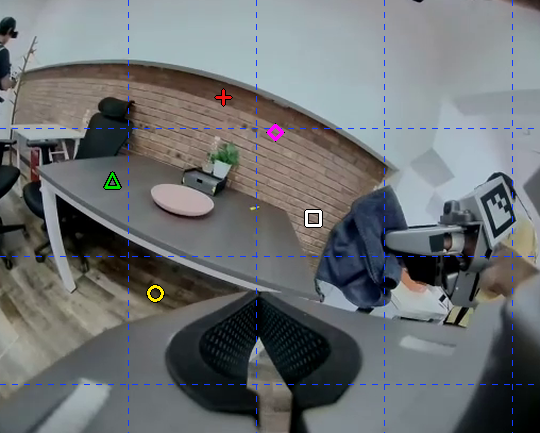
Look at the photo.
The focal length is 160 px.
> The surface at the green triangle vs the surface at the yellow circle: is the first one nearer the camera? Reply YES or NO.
YES
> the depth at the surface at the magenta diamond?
~1.020 metres
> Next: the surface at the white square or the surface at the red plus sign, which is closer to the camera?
the surface at the red plus sign
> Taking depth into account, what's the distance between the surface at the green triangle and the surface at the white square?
~1.263 metres
